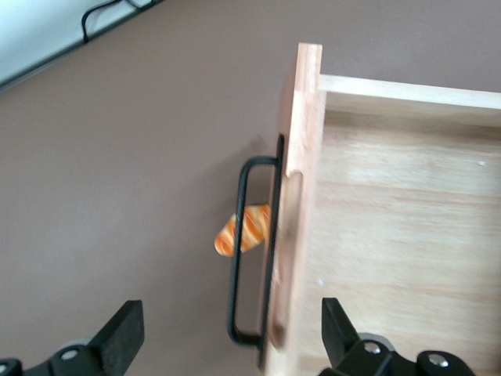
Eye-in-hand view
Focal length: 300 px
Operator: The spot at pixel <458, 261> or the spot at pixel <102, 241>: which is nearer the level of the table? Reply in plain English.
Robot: It's the spot at pixel <102, 241>.
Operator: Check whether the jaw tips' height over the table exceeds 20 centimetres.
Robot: Yep.
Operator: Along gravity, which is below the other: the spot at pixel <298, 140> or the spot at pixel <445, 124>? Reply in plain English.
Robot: The spot at pixel <445, 124> is lower.
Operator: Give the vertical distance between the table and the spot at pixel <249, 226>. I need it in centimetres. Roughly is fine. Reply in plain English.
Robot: Its height is 3 centimetres.
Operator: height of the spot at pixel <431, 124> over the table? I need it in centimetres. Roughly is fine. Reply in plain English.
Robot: Its height is 20 centimetres.
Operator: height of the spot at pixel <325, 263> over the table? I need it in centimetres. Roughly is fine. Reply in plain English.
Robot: It's 20 centimetres up.
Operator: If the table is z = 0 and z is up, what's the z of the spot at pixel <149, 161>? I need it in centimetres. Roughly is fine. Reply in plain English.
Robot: Its height is 0 centimetres.
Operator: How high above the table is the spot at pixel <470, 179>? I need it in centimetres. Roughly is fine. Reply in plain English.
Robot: It's 19 centimetres up.
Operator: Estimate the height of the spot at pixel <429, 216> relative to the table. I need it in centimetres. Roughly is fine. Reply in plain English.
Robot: Its height is 19 centimetres.
